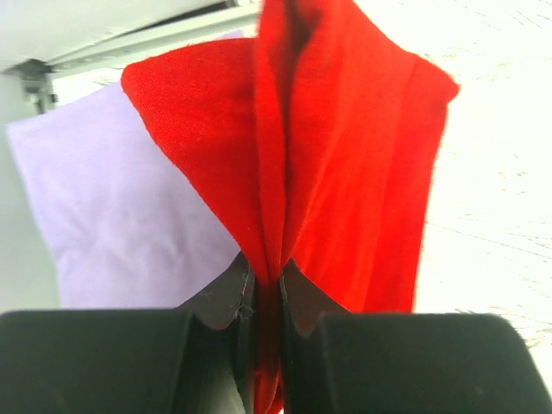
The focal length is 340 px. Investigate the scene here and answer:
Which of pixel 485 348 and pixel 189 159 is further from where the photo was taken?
pixel 189 159

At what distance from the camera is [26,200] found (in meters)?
0.336

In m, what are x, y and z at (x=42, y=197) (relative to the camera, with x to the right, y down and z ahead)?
(-0.198, -0.011, 0.292)

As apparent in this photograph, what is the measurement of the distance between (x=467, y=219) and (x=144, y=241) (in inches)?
10.12

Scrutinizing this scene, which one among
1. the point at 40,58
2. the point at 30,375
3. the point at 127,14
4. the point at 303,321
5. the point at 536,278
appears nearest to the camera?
the point at 30,375

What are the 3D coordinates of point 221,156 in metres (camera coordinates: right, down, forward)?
(-0.017, -0.019, 0.120)

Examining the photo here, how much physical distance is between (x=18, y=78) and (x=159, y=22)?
172 mm

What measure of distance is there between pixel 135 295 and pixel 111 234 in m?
0.056

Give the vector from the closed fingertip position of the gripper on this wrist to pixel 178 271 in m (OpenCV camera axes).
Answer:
(-0.072, 0.032, 0.125)

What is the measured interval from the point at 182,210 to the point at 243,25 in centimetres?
16.6

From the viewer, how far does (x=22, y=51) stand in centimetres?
31.5

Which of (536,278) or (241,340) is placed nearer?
(241,340)

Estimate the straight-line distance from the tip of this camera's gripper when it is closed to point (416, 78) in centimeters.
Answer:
14.6

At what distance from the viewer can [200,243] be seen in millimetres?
272

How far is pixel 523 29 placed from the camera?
24.6 centimetres

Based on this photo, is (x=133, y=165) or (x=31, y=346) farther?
(x=133, y=165)

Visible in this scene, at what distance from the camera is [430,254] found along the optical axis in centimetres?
26.3

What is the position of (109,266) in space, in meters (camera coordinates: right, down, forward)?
(-0.136, 0.048, 0.287)

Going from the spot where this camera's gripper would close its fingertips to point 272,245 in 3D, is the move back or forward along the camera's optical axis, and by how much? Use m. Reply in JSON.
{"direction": "back", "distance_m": 0.039}

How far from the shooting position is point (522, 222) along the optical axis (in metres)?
0.251

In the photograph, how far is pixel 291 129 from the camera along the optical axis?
0.428 ft

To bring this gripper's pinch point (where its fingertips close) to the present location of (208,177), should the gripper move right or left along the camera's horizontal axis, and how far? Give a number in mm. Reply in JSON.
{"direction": "left", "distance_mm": 20}

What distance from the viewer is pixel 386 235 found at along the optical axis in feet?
0.675

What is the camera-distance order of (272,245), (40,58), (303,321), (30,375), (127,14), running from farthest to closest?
(40,58)
(127,14)
(272,245)
(303,321)
(30,375)

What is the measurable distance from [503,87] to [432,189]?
9.0 centimetres

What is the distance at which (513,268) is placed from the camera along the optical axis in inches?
9.95

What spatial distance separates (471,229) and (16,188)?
1.352 feet
